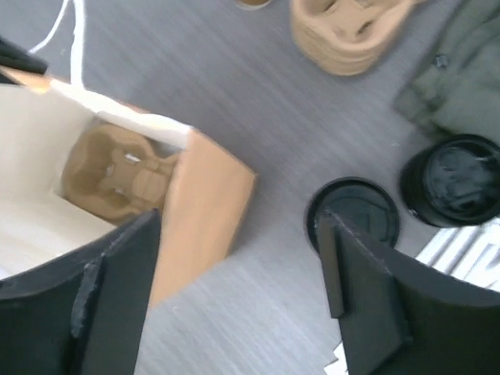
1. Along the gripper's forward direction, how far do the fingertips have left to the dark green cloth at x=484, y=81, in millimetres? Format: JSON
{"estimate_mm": 252}
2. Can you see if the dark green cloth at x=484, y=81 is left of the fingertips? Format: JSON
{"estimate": false}
